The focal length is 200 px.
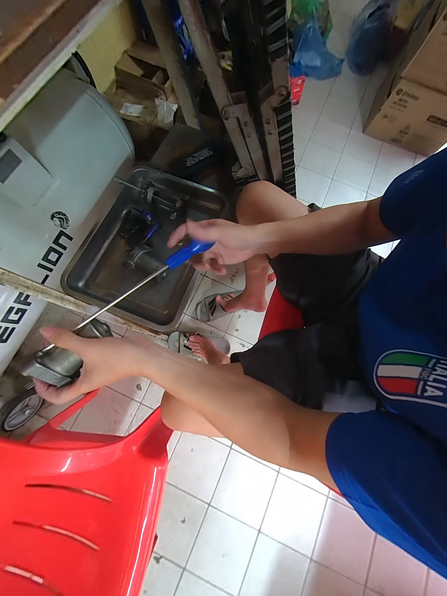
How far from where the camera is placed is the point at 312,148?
1112 millimetres

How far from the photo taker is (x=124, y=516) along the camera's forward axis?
418 mm

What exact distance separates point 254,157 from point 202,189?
0.154 meters

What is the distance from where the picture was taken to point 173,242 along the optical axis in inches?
12.85

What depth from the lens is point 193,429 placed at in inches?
12.62

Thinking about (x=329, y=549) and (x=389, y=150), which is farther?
(x=389, y=150)

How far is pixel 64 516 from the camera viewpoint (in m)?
0.437

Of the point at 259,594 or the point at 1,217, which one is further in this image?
the point at 259,594

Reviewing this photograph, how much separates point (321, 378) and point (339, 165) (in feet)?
3.912

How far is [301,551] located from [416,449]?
0.938 meters

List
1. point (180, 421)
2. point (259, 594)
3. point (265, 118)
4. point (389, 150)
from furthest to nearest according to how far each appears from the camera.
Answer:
point (389, 150) > point (259, 594) > point (265, 118) > point (180, 421)

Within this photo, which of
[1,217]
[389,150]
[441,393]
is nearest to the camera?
[441,393]

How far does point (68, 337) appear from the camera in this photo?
0.252m

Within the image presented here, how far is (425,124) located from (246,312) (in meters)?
1.255

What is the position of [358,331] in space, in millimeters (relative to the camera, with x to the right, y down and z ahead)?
(245, 62, 365)

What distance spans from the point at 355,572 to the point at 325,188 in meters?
1.580

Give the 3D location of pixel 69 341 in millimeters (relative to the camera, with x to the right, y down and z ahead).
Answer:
(-191, 54, 249)

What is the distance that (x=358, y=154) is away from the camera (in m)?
1.078

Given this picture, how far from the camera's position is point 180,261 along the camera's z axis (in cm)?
31.5

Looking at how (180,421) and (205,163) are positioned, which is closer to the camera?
(180,421)

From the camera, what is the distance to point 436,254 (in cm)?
31.7

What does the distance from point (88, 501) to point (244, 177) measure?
0.820 metres

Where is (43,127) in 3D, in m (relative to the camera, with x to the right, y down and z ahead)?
(-0.498, -0.471, 0.556)
